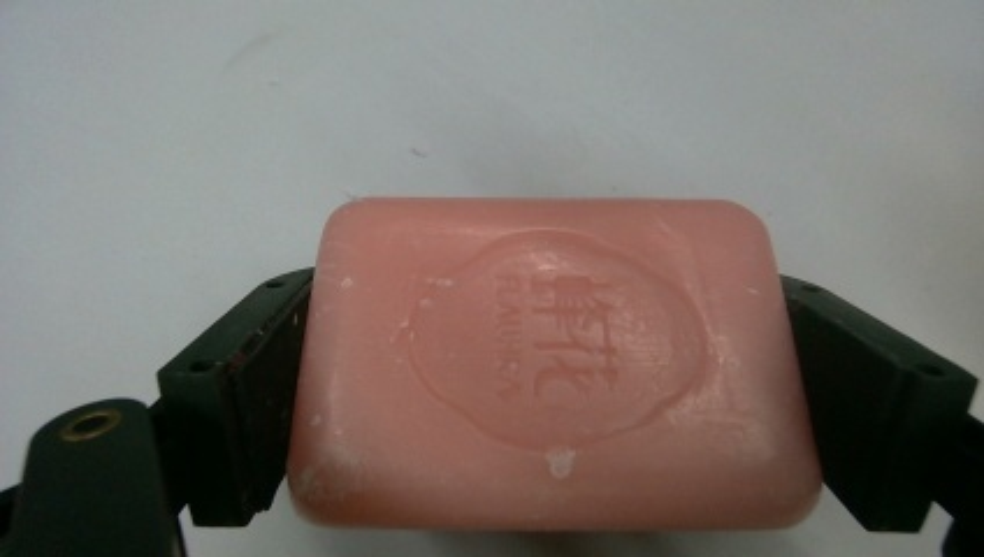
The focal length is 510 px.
**Question:** How far does the pink soap bar extend at its longest (inches)? Format: JSON
**Answer:** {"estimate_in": 2.9}

**Question:** For my lab report, what is the width of the pink soap bar (inches)? Format: JSON
**Answer:** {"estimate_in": 2.0}

